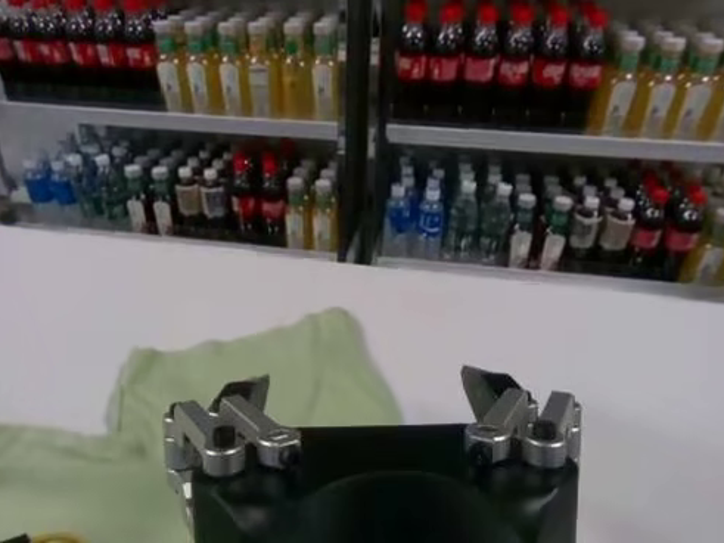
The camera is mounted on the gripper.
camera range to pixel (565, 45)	0.981 m
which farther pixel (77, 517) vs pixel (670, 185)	pixel (670, 185)
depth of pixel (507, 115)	1.064 m
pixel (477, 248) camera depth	1.198 m
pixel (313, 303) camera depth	0.401 m
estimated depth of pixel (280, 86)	1.108 m
